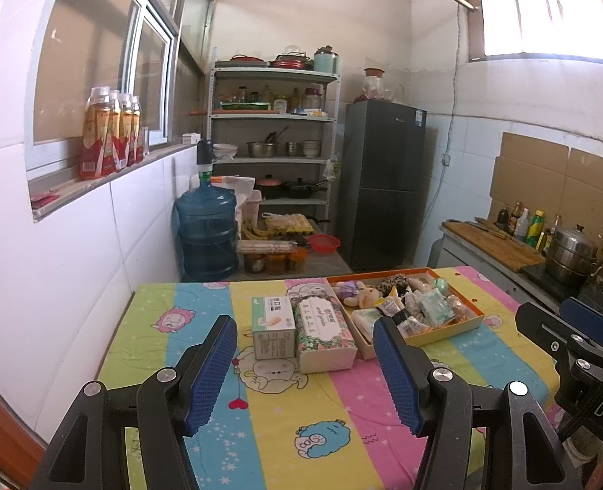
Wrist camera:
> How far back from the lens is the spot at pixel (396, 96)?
238 centimeters
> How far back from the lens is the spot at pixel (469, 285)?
66 centimeters
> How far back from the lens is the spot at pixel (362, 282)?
59 centimeters
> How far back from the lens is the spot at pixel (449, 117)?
189 centimeters
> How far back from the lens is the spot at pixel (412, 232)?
244 centimeters
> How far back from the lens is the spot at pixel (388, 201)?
222 centimeters
